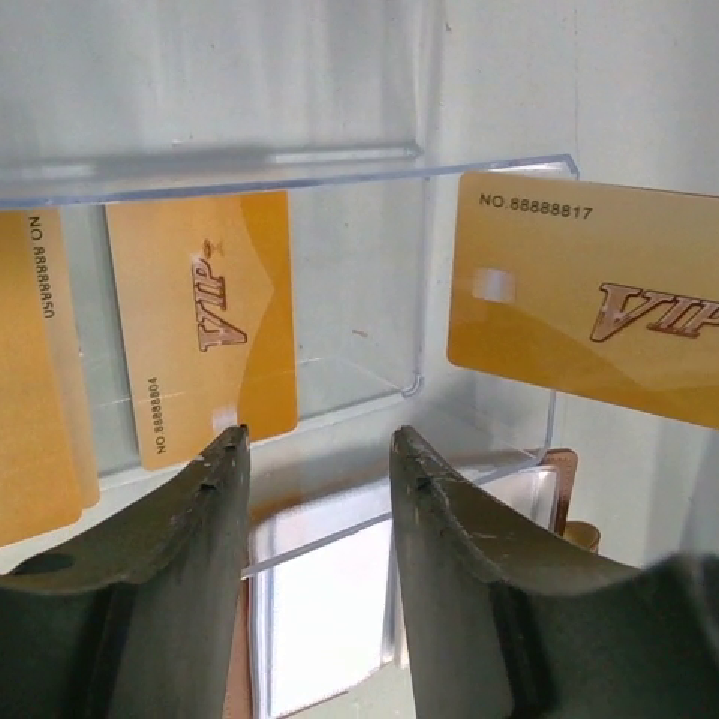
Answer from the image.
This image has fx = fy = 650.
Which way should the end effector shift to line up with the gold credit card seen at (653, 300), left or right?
For the gold credit card seen at (653, 300), it's right.
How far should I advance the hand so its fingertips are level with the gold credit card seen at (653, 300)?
Roughly 0.019 metres ahead of the tips.
